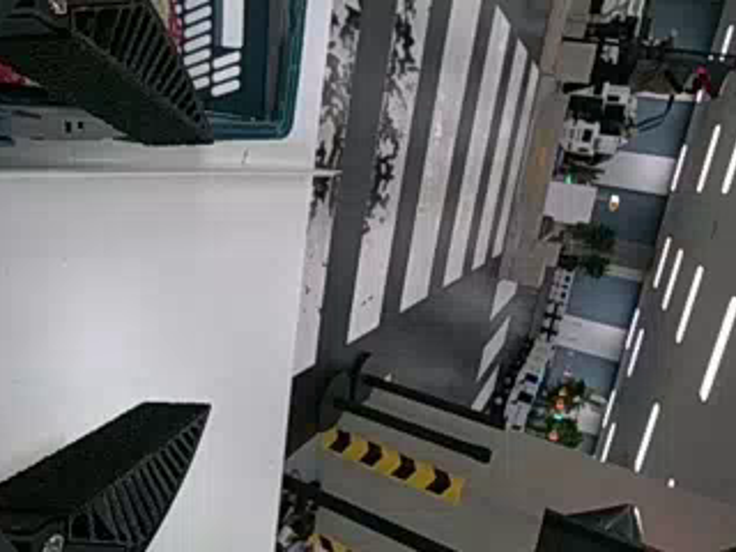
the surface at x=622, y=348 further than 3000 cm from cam No
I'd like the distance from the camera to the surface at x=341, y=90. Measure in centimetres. It's roughly 207.8 cm from the lens.
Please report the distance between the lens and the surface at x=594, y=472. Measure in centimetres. It's about 276.0 cm away.
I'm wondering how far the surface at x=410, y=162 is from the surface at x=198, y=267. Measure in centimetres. roughly 254.5 cm
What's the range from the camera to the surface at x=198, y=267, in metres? Maybe 0.524 m.
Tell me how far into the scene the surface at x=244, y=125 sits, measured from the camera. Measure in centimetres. Estimated at 30.7 cm.
